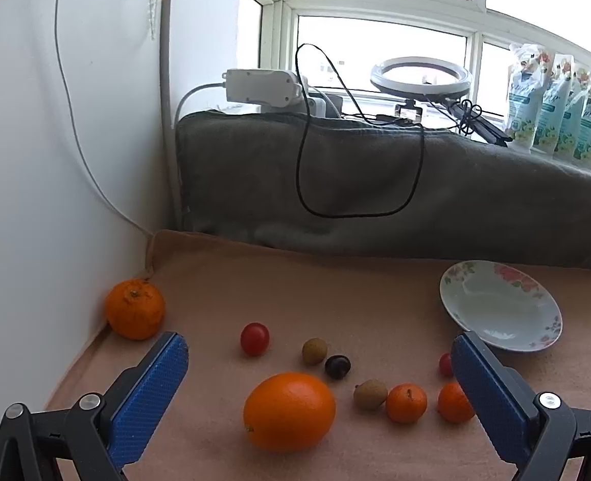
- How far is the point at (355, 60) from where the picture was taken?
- The depth is 1.013 metres.
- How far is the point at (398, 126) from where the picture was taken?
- The depth is 0.405 metres.
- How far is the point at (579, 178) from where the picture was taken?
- The depth is 0.331 metres.
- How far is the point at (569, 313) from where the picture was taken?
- The depth is 0.326 metres.
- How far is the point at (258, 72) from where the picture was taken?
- The depth is 0.384 metres.
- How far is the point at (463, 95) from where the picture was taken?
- The depth is 0.554 metres.
